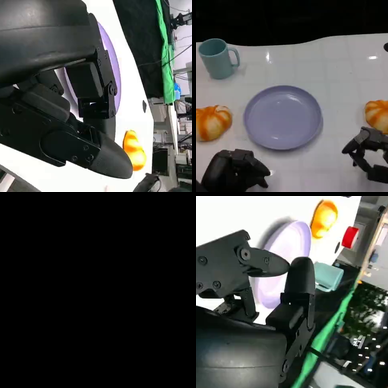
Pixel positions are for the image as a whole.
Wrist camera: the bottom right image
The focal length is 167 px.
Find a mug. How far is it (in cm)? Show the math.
Location: (328, 279)
Edges: (322, 290), (329, 265)
Apparent size = √((329 − 322)² + (290 − 265)²) = 26 px
Real size ≈ 9.0 cm
Depth = focal length × real size ÷ apparent size = 167 × 9.0 ÷ 26 = 57.8 cm
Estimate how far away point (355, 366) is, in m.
4.136
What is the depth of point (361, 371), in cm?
407.0
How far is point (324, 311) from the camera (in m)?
1.001
